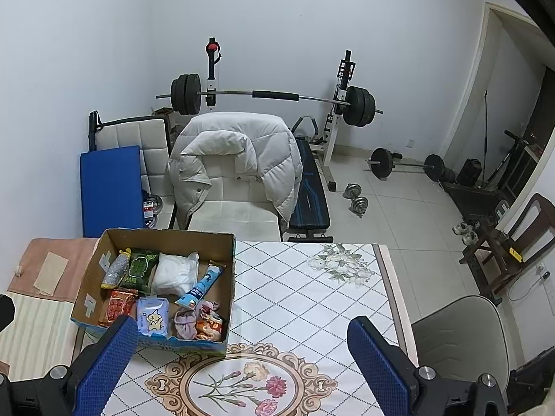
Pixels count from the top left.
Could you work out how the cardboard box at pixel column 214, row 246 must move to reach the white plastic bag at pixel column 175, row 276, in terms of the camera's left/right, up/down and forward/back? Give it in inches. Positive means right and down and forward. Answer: -3.3, 2.7, -1.9
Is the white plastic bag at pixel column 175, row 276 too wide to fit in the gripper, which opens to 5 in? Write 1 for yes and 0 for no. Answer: 0
